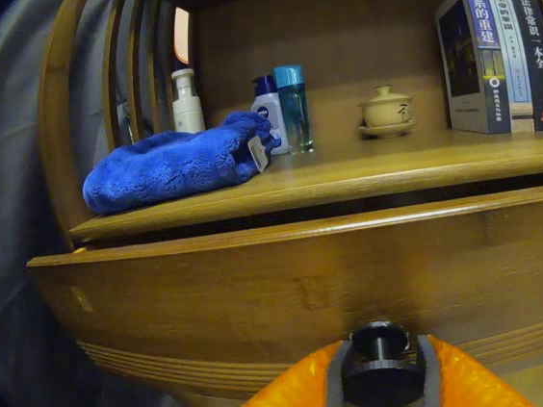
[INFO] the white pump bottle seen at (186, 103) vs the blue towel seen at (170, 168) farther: the white pump bottle
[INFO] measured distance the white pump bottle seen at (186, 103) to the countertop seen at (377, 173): 37.5 centimeters
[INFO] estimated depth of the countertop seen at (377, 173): 19.4 centimeters
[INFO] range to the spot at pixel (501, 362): 11.9 centimeters
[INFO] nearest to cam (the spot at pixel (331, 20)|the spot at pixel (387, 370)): the spot at pixel (387, 370)
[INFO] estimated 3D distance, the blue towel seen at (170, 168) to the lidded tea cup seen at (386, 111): 30.2 centimeters
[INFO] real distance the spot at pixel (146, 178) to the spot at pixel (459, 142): 29.5 centimeters
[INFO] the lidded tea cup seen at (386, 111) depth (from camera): 40.2 centimeters
